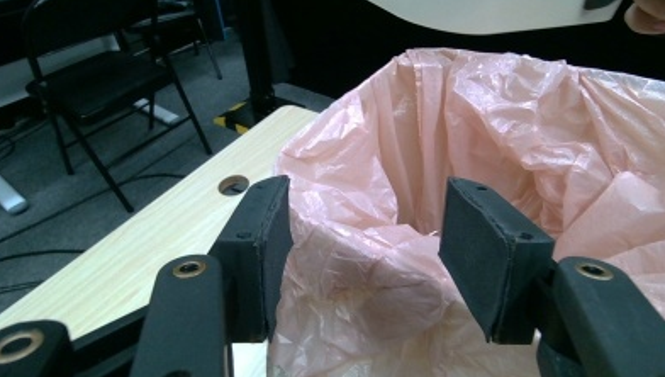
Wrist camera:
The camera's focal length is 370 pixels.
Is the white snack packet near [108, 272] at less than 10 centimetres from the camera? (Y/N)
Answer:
Can't see any white snack packet.
